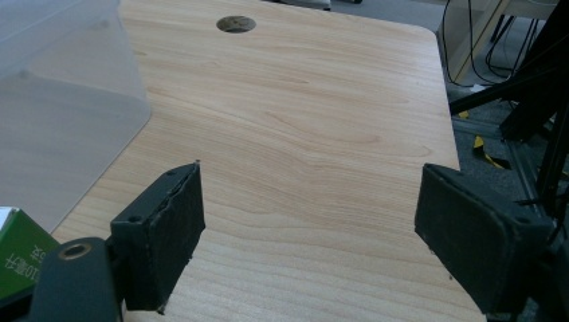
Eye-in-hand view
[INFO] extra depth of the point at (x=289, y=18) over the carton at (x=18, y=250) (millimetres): 306
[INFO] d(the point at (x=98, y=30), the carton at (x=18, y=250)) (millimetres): 145
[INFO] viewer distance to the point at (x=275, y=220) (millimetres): 186
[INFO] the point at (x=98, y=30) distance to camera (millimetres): 174
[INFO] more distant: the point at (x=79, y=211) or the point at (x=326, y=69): point at (x=326, y=69)
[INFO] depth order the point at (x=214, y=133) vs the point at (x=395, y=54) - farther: point at (x=395, y=54)
